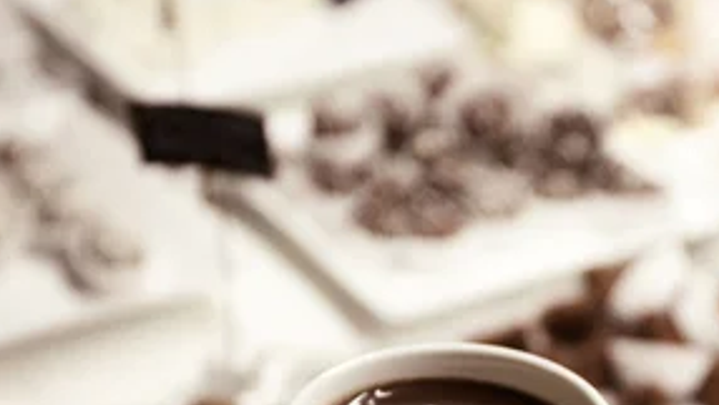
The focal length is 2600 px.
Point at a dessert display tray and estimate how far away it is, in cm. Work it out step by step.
Position in the image: (458, 255)
Edges: (267, 230), (680, 230)
Apparent size = 680 - 267 = 413 px
Real size: about 20.2 cm
Depth = focal length * real size / apparent size = 2600 * 20.2 / 413 = 127.2 cm
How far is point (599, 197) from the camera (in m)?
1.319
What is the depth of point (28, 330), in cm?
119.1
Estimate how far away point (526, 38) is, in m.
1.492
